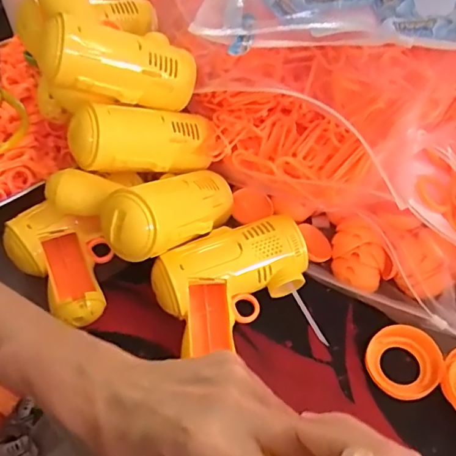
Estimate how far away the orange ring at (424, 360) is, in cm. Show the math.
Endpoints: (364, 362), (443, 362)
Physical size: about 6.5 cm
Size in pixels = 443 - 364 = 79 px
Focal length: about 480 px
Depth = focal length * physical size / size in pixels = 480 * 6.5 / 79 = 39.5 cm
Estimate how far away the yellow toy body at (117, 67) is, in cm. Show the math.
Endpoints: (39, 48), (196, 81)
Physical size: about 14.1 cm
Size in pixels = sqrt((196 - 39)^2 + (81 - 48)^2) = 160 px
Depth = focal length * physical size / size in pixels = 480 * 14.1 / 160 = 42.3 cm
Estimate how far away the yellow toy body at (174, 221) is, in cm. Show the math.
Endpoints: (102, 231), (233, 200)
Physical size: about 11.5 cm
Size in pixels = sqrt((233 - 102)^2 + (231 - 200)^2) = 135 px
Depth = focal length * physical size / size in pixels = 480 * 11.5 / 135 = 40.9 cm
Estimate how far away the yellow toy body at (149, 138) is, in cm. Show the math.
Endpoints: (67, 137), (214, 139)
Physical size: about 13.2 cm
Size in pixels = sqrt((214 - 67)^2 + (139 - 137)^2) = 147 px
Depth = focal length * physical size / size in pixels = 480 * 13.2 / 147 = 43.1 cm
